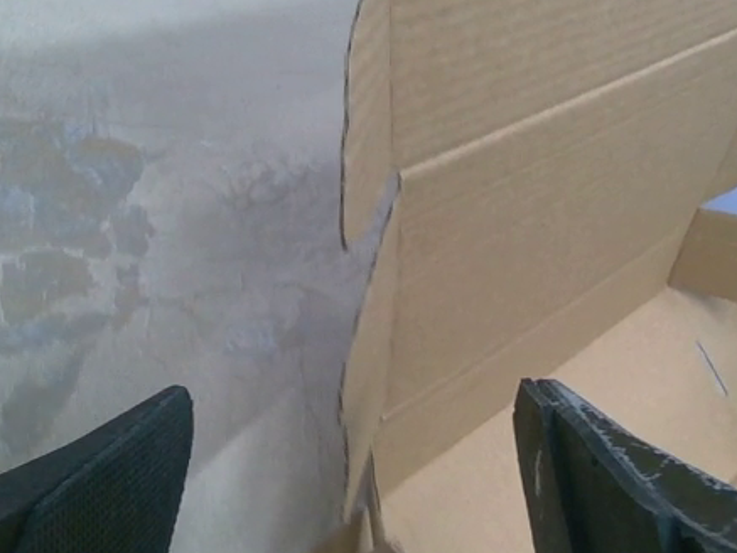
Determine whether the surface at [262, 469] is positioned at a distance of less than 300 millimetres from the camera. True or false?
True.

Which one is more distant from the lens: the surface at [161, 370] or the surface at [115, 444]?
For the surface at [161, 370] versus the surface at [115, 444], the deeper object is the surface at [161, 370].

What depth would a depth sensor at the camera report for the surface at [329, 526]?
The distance from the camera to the surface at [329, 526] comes out to 242 millimetres.

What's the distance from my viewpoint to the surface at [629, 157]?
The estimated depth of the surface at [629, 157] from the camera is 227 millimetres.

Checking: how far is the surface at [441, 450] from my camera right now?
Looking through the camera, the surface at [441, 450] is about 274 millimetres away.

